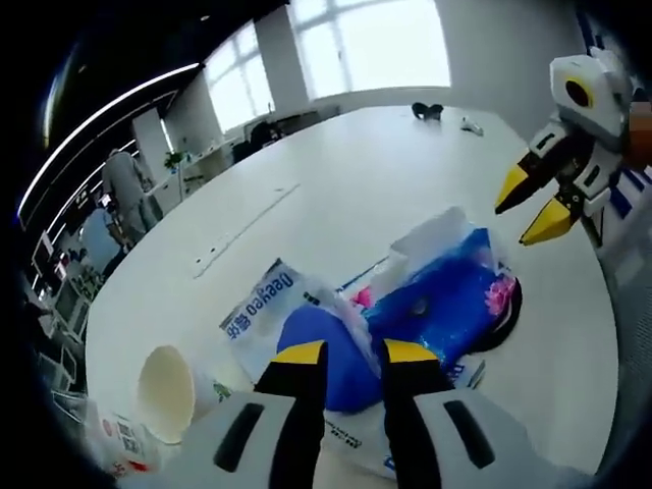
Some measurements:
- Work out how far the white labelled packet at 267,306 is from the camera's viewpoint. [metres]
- 0.198 metres
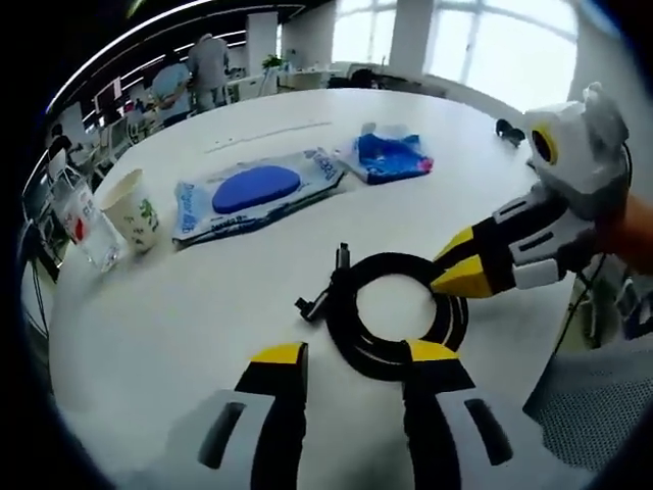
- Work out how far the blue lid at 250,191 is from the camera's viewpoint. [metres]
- 0.226 metres
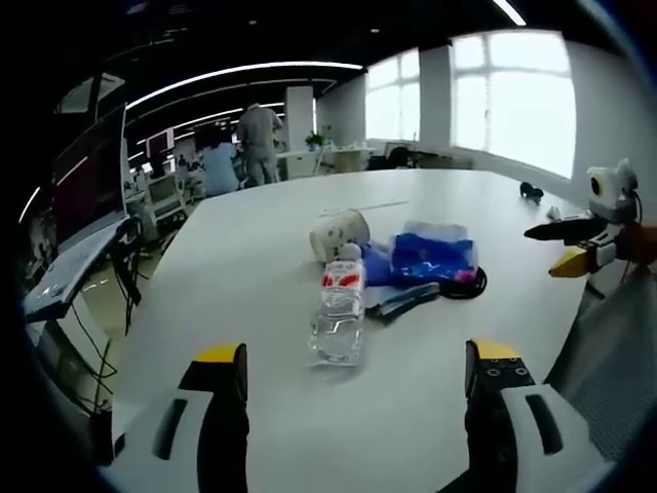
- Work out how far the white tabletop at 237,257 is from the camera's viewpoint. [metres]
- 0.398 metres
